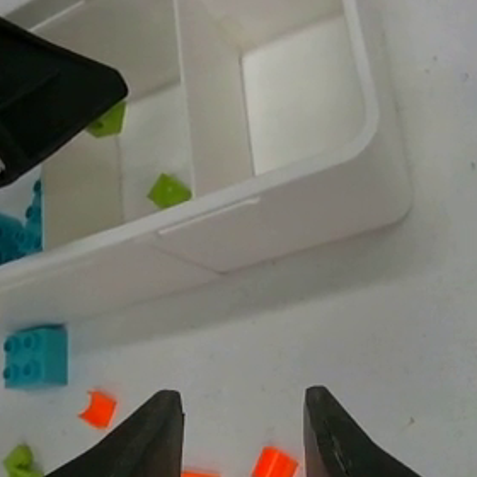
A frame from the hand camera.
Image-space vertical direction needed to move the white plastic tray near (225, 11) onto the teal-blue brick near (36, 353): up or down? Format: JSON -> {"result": "down"}
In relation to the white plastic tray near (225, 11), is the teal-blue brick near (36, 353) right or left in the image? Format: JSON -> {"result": "left"}
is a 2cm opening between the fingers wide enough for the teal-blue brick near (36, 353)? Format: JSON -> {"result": false}
